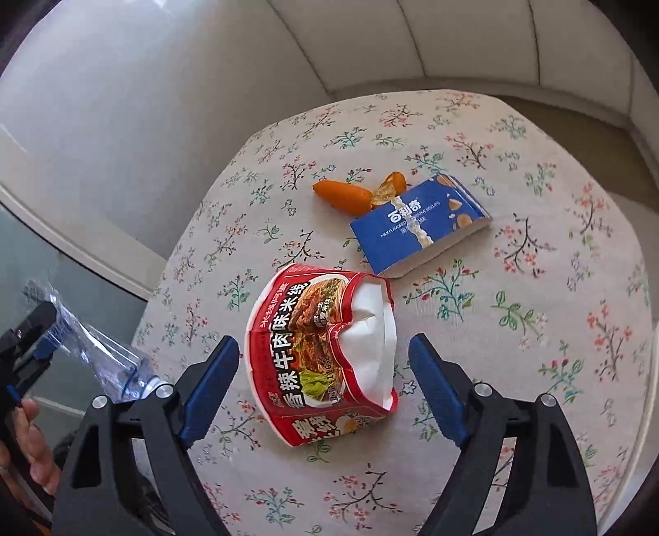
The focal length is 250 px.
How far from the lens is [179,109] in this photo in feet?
1.379

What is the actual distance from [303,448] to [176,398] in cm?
12.8

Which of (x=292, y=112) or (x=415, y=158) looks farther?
(x=292, y=112)

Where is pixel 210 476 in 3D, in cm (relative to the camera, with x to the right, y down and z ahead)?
(-11.0, 19.7, 16.7)

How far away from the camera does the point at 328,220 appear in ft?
0.794

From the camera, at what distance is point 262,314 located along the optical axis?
0.481 ft

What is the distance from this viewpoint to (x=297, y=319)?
0.135 meters

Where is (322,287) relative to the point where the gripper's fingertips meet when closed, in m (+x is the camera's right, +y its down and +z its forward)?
(-0.002, -0.028, 0.012)

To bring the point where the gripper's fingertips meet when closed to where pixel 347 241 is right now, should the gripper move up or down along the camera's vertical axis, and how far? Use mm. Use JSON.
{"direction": "up", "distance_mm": 64}

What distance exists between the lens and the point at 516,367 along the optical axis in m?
0.119

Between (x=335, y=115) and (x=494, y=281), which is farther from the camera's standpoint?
(x=335, y=115)

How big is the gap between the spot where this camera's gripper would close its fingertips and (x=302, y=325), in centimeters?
1.6

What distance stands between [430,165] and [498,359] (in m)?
0.177

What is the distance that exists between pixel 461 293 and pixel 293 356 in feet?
0.389

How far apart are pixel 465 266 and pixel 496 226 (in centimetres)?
4.6

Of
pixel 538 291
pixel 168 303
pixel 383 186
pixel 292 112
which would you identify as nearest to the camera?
pixel 538 291

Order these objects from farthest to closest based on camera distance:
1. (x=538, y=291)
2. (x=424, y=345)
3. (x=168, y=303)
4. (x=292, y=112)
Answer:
1. (x=292, y=112)
2. (x=168, y=303)
3. (x=538, y=291)
4. (x=424, y=345)

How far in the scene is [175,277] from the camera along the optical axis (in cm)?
33.0

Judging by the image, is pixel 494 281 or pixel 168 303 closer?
pixel 494 281

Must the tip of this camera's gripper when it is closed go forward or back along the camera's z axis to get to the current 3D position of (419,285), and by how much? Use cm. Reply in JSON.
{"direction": "forward", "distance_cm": 4.6}

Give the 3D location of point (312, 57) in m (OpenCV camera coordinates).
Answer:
(-0.045, -0.778, 0.675)

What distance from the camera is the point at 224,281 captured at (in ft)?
0.890

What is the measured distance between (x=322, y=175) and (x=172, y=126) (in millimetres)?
433

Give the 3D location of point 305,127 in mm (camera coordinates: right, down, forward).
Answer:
(-29, -219, 337)

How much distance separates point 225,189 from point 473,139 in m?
0.355

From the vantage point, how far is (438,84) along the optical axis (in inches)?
24.39

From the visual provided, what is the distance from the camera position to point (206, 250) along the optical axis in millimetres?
318
